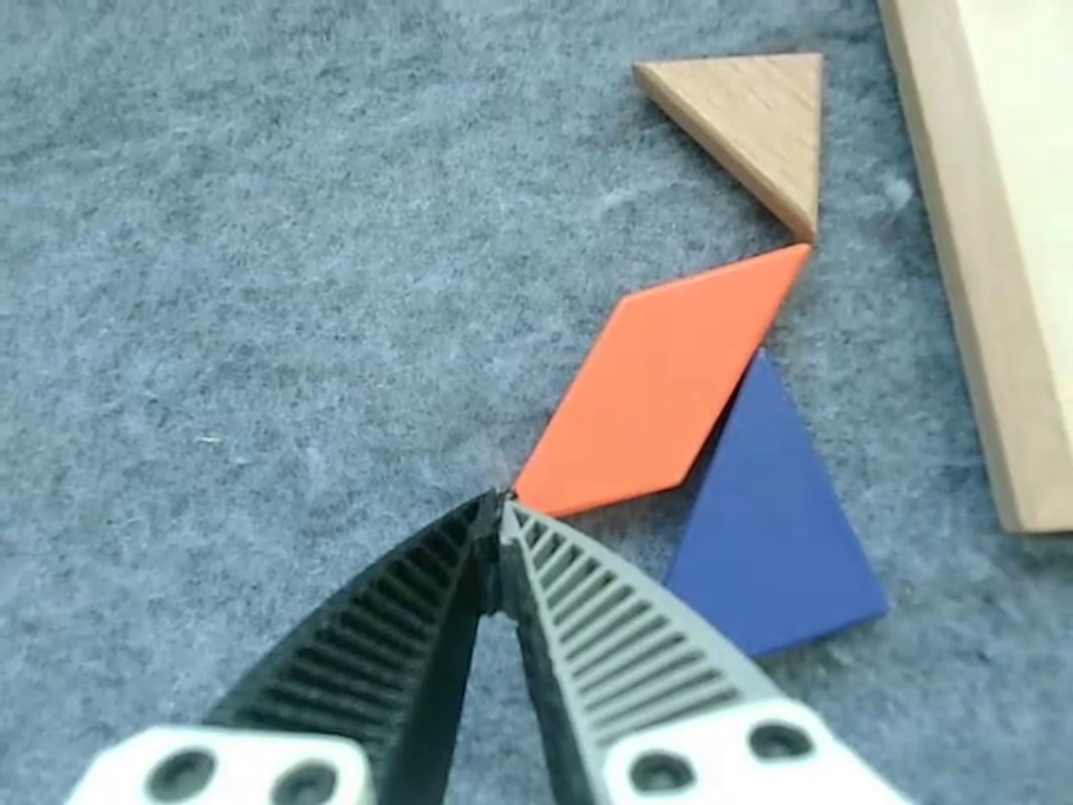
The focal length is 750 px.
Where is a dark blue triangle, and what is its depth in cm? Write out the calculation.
Pixel: (768, 505)
Edges: (676, 552), (829, 479)
Size in the image = √((829 - 676)² + (552 - 479)²) = 170 px
True size ≈ 2.8 cm
Depth = focal length · true size / size in the image = 750 · 2.8 / 170 = 12.4 cm
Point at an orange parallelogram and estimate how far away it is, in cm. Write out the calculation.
Pixel: (661, 383)
Edges: (597, 335), (724, 407)
Size in the image = √((724 - 597)² + (407 - 335)²) = 146 px
True size ≈ 2.6 cm
Depth = focal length · true size / size in the image = 750 · 2.6 / 146 = 13.4 cm
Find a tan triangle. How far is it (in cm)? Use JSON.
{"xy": [748, 106], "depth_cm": 13.7}
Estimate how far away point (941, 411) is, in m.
0.131
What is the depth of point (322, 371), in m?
0.156
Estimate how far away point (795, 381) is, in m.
0.137
